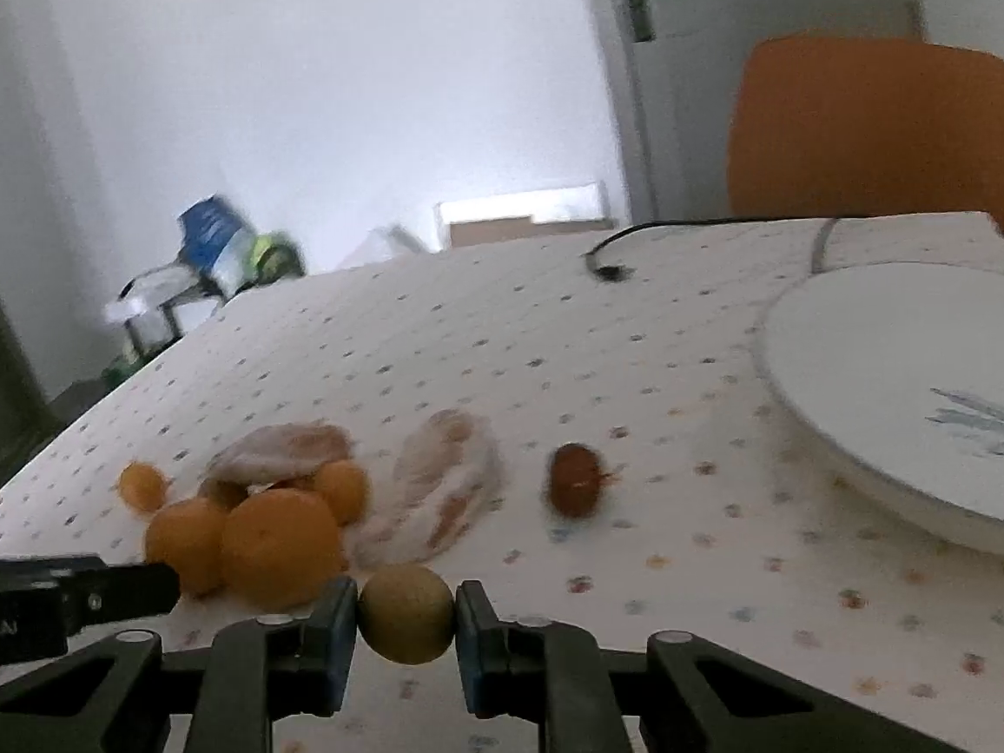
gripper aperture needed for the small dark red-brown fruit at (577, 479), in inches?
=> Close to 0.8 in.
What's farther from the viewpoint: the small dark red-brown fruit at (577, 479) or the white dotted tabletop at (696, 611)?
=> The more distant is the small dark red-brown fruit.
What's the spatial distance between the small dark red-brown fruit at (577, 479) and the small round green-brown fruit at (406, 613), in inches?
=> Looks like 4.4 in.
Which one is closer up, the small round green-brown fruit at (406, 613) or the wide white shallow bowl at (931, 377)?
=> The small round green-brown fruit.
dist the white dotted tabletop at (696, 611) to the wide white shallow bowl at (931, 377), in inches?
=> roughly 6.8 in
